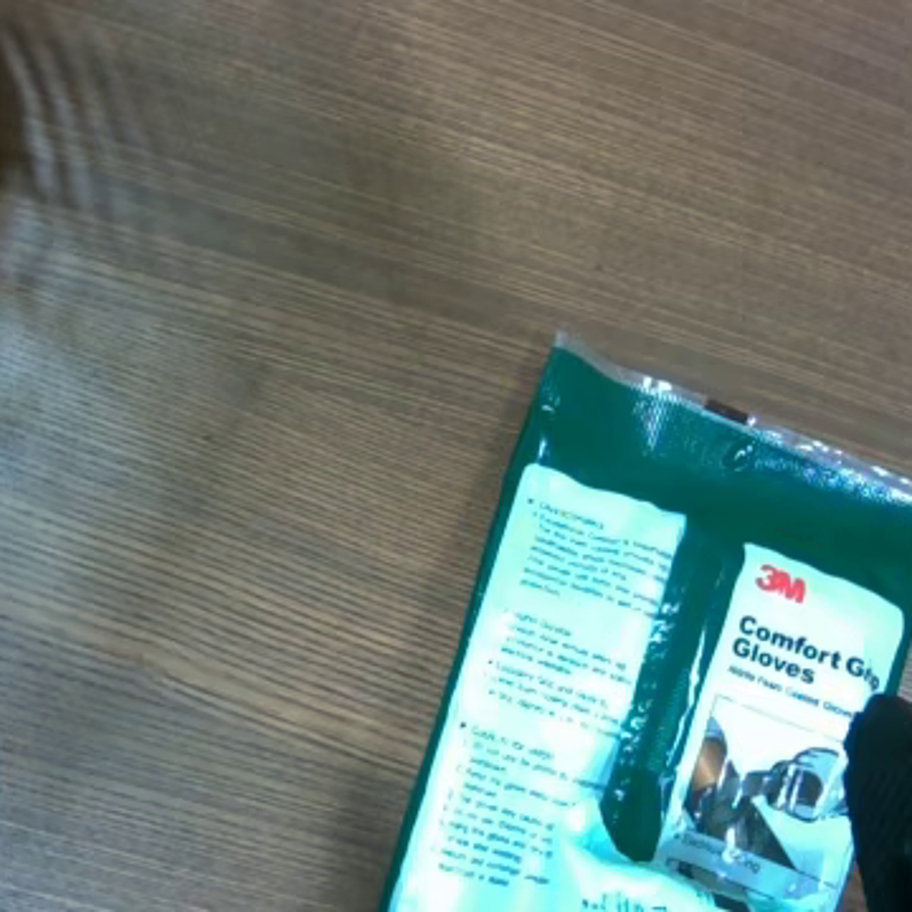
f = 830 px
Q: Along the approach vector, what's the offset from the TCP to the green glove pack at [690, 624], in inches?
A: 4.9 in
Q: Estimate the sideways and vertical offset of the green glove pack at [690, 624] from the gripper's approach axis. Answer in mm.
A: right by 80 mm and down by 78 mm
